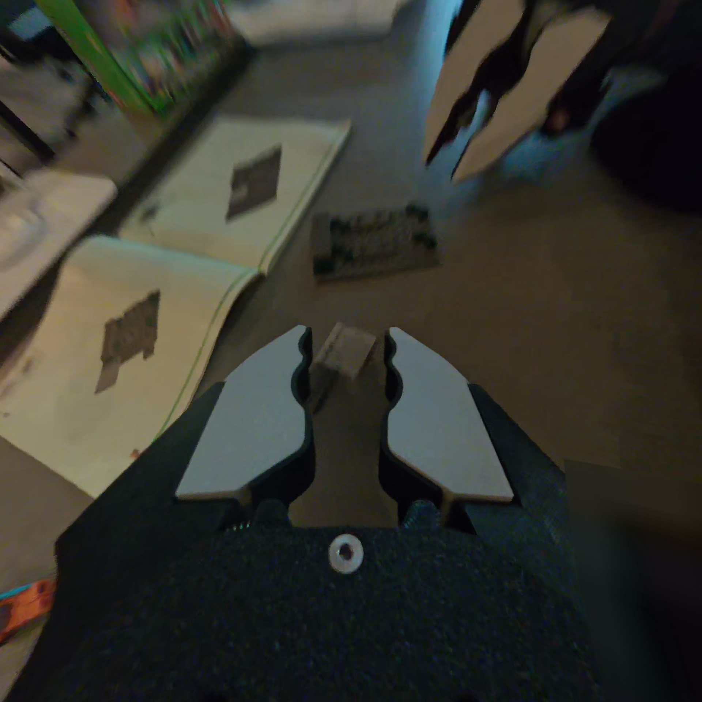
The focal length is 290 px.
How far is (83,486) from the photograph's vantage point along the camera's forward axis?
195 millimetres

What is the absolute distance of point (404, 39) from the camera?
369 mm

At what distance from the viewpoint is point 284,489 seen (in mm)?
70

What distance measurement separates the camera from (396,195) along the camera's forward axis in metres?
0.261

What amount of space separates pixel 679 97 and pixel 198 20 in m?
0.537

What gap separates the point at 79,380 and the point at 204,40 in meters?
0.477

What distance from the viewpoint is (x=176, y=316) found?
224 mm

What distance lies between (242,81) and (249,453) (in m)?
0.521

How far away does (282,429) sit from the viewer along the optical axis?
76mm

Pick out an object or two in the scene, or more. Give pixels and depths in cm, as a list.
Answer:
- light grey square lego tile [347,355]: 20.3 cm

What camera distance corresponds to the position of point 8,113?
4.085 ft

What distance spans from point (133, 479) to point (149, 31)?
0.542 metres

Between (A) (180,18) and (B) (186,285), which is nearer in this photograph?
(B) (186,285)

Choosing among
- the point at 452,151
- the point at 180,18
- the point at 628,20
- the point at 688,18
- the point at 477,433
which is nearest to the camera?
the point at 477,433

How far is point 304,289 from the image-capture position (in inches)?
9.28

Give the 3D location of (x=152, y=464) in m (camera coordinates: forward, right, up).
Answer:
(0.067, -0.045, -0.026)

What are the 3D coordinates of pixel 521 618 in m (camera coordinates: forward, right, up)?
(0.043, 0.025, -0.039)

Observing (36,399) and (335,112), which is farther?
(335,112)
